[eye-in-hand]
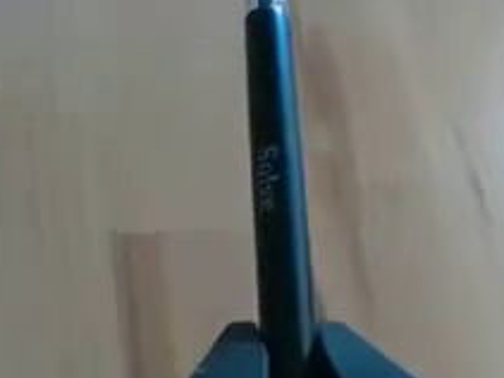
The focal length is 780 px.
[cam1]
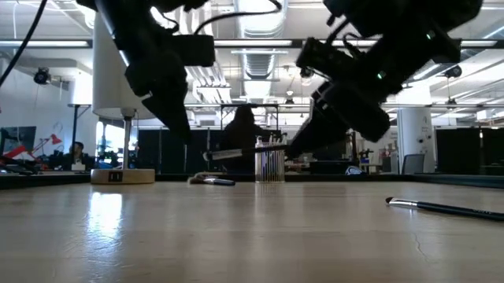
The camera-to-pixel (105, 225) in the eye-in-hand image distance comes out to 6.7 inches.
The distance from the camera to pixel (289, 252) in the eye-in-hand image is 4.0 inches.
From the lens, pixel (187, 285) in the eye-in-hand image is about 6.6 inches away.
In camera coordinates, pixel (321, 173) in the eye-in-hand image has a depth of 7.7 inches.
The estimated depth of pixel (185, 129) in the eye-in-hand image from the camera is 7.4 inches.
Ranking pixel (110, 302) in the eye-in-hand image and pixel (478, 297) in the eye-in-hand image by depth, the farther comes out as pixel (478, 297) in the eye-in-hand image.
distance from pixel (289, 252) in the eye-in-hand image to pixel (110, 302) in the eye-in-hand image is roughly 2.8 inches
